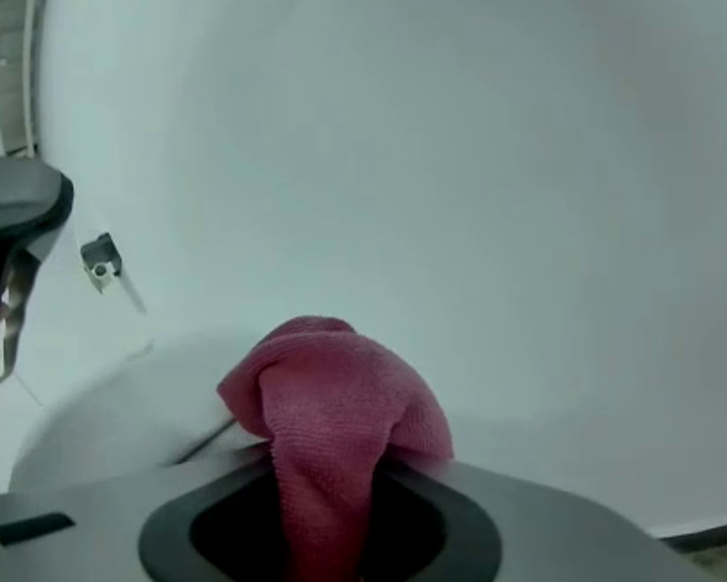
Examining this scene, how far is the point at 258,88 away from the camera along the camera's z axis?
0.757 ft

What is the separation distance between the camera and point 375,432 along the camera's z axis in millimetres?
82

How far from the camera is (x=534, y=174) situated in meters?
0.17

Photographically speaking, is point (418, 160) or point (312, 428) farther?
point (418, 160)

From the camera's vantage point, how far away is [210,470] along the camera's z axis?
0.216 ft

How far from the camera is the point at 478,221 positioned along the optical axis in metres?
0.20

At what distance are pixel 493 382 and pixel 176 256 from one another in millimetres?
564

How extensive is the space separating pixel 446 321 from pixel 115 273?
1.02 m

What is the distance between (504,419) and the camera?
0.854 ft

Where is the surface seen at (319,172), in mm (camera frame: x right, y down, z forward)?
(-40, -114, 246)

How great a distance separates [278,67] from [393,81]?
12.0cm

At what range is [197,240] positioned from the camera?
1.301ft

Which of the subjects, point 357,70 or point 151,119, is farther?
point 151,119

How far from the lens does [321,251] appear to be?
285 millimetres

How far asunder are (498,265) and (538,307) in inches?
1.88

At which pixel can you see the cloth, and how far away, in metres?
[330, 400], 0.085 metres

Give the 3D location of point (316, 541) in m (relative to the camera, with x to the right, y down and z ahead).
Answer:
(-0.013, 0.084, 0.068)

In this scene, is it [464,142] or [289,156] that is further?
[289,156]
